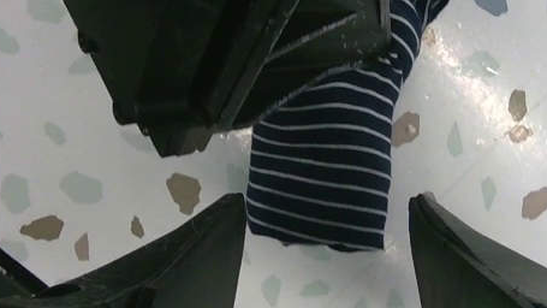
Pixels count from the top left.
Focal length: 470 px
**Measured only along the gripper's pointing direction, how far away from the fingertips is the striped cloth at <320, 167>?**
Around 1.4 cm

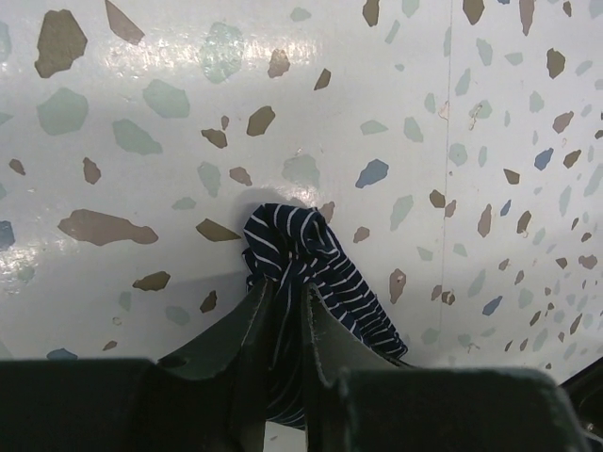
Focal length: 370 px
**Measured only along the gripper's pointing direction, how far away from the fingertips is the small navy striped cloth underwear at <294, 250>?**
Around 1.4 cm

